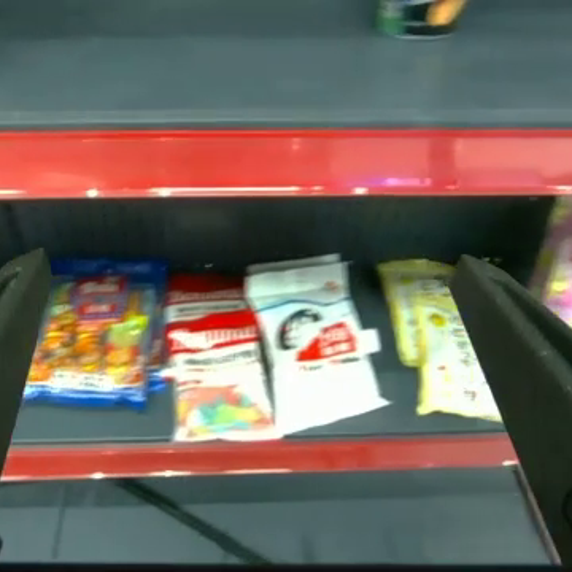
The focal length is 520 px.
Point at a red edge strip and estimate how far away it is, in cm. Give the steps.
Position in the image: (313, 161)
Edge pixels: (244, 131), (245, 196)
Size in pixels = √((245 - 244)² + (196 - 131)²) = 65 px
True size ≈ 3.9 cm
Depth = focal length · true size / size in pixels = 520 · 3.9 / 65 = 31.2 cm
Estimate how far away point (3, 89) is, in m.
0.34
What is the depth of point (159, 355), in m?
0.67
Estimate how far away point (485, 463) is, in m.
0.65
